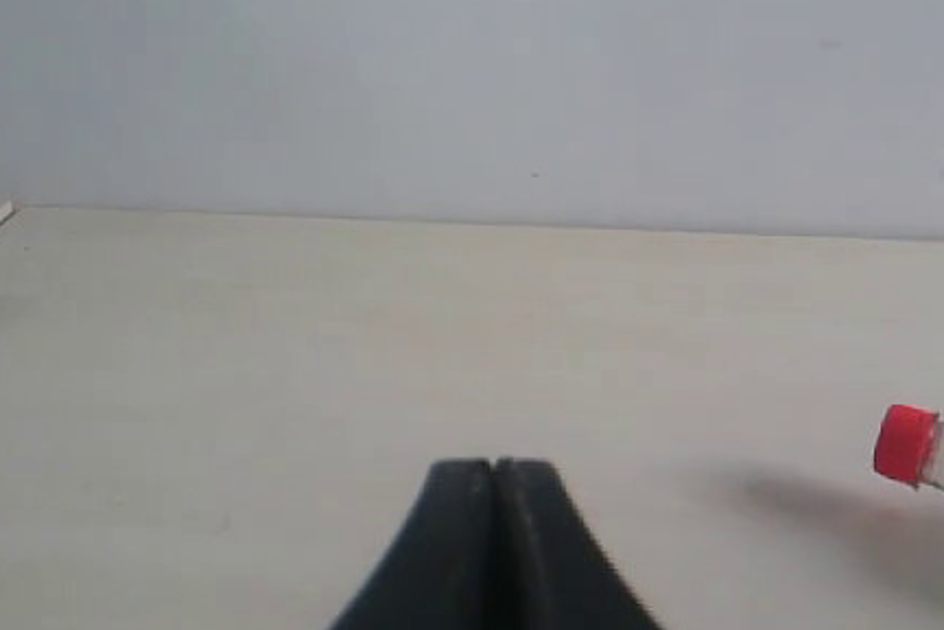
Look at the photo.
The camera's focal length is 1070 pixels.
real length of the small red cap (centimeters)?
2.8 cm.
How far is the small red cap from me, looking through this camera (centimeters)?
39.9 cm.
